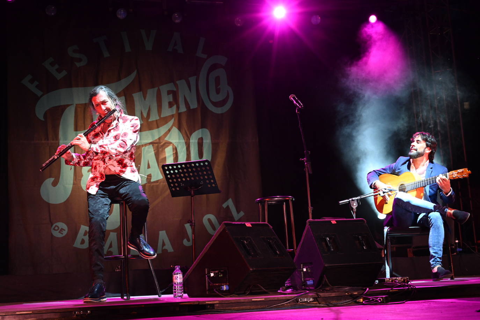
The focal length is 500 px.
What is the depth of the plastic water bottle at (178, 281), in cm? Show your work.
Edge pixels: (177, 265), (178, 298)
Actual size ≈ 26.0 cm
Size in the image = √((178 - 177)² + (298 - 265)²) = 33 px
Depth = focal length · actual size / size in the image = 500 · 26.0 / 33 = 393.9 cm
